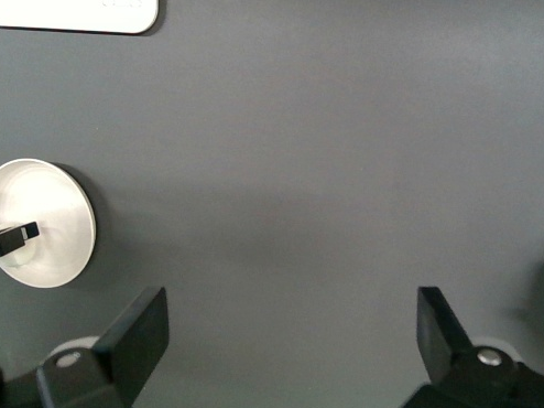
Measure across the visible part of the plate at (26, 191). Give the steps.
Real size ~ 20.0 cm
Edge pixels: (11, 162), (65, 283)
Apparent size = sqrt((65 - 11)**2 + (283 - 162)**2) = 133 px
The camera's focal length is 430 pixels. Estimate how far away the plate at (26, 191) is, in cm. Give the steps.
Distance from the camera = focal length * real size / apparent size = 430 * 20.0 / 133 = 64.7 cm
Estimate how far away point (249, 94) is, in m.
0.57
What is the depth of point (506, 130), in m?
0.52
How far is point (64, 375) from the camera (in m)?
0.10
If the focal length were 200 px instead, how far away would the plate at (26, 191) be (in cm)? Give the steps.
Distance from the camera = focal length * real size / apparent size = 200 * 20.0 / 133 = 30.1 cm
